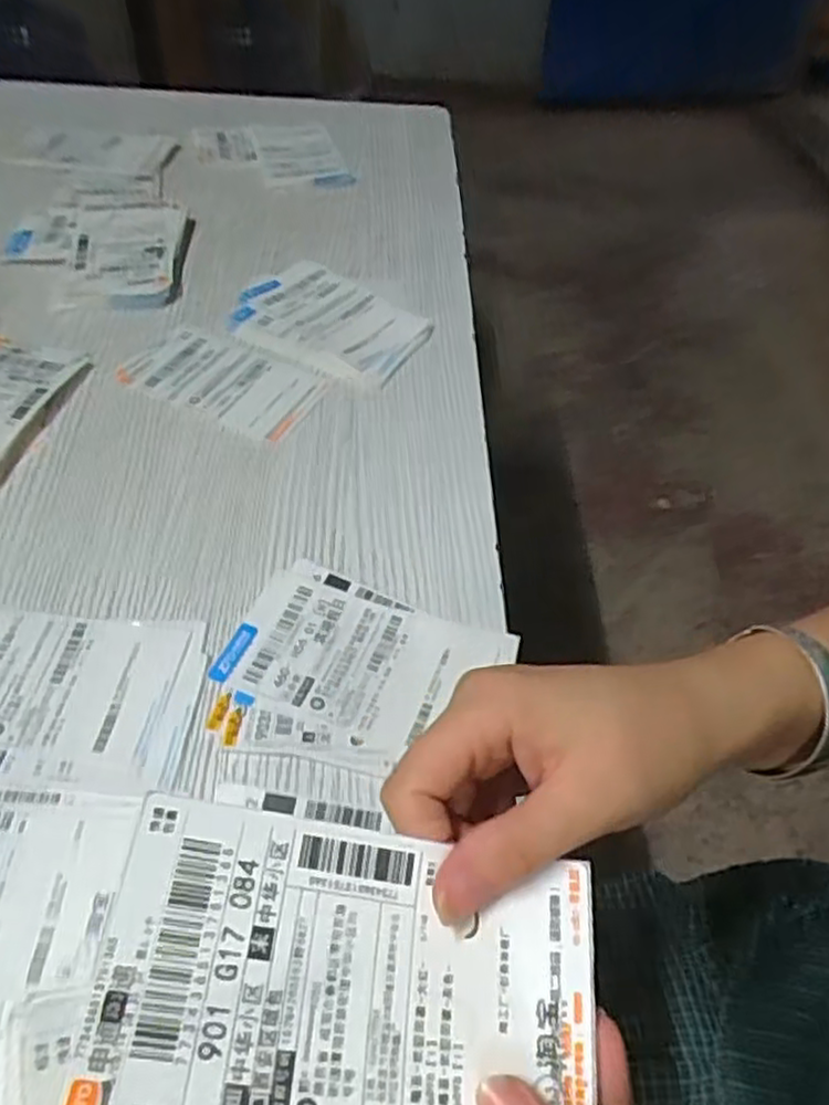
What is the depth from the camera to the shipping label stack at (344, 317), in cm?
58.1
